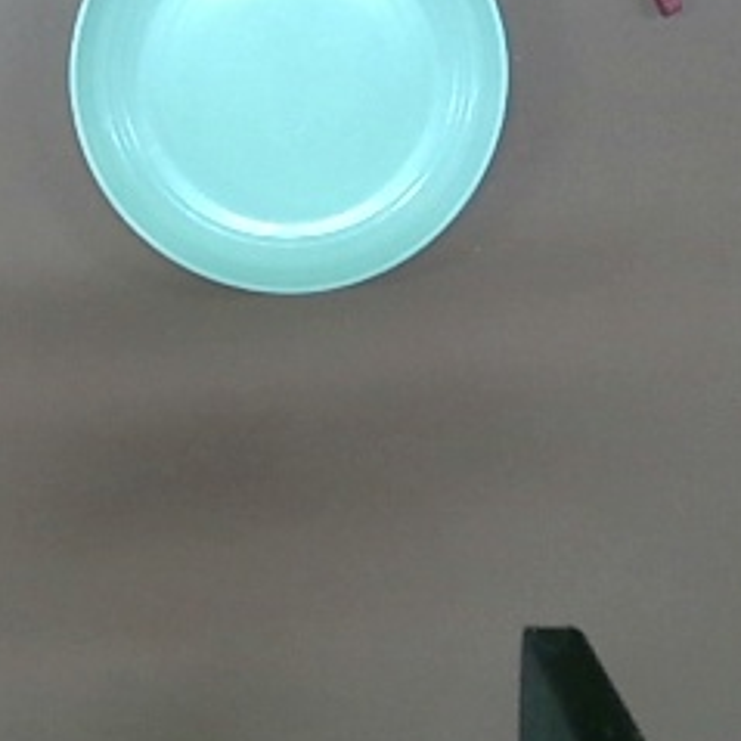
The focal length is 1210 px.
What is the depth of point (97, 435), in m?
0.592
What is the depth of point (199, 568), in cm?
60.2
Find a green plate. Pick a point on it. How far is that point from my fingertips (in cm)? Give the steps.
Where the fingertips would meet: at (169, 653), depth ≈ 16.4 cm
Green plate: at (289, 75), depth ≈ 55.9 cm
Forward = object depth - fingertip depth = 55.9 - 16.4 = 39.5 cm
Right of the fingertips ≈ 3.1 cm
Down from the fingertips ≈ -12.0 cm
Straight-line distance = sqrt(forward^2 + right^2 + down^2) = sqrt(39.5^2 + 3.1^2 + (-12.0)^2) = 41.4 cm
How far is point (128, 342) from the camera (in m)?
0.585
